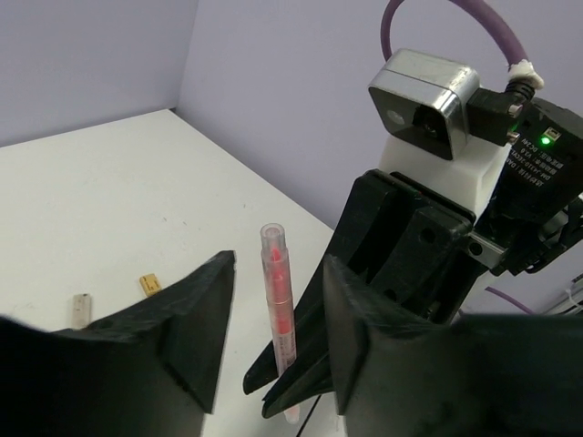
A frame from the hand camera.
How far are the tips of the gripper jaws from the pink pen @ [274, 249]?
1.2 in
